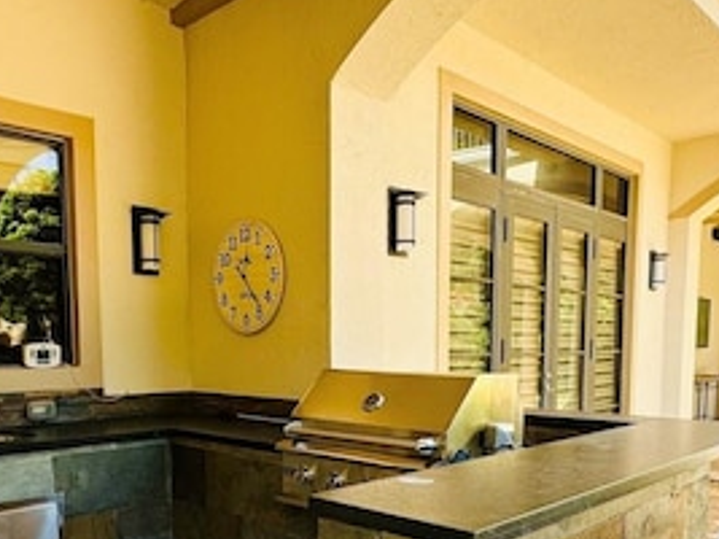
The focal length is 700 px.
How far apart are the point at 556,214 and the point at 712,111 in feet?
5.52

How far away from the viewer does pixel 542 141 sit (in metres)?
5.08

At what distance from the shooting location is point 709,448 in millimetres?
2021

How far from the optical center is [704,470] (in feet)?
8.21

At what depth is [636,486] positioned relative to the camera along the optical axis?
5.22ft

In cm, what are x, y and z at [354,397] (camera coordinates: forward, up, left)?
(273, -53, 2)

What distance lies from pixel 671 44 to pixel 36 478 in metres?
4.25

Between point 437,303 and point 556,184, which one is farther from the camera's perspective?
point 556,184

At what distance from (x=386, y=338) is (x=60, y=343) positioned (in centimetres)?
174

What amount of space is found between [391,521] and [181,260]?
10.6 ft

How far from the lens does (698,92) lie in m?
5.41

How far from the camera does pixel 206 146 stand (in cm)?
415

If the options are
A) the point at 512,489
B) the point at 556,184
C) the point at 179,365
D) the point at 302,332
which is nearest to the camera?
the point at 512,489

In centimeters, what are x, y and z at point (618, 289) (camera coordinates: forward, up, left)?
(603, -23, -217)

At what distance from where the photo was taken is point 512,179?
480 cm

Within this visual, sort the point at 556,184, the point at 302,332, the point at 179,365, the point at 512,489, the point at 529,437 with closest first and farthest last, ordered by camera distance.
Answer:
the point at 512,489, the point at 529,437, the point at 302,332, the point at 179,365, the point at 556,184

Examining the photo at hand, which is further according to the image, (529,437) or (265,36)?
(265,36)

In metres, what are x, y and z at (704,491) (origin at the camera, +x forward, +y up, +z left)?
(2.69, -0.90, -1.37)

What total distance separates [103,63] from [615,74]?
3228mm

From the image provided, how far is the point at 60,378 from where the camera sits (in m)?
3.65

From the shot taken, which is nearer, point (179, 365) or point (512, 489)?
point (512, 489)

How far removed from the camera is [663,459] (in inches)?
70.6

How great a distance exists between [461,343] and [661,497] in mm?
2093
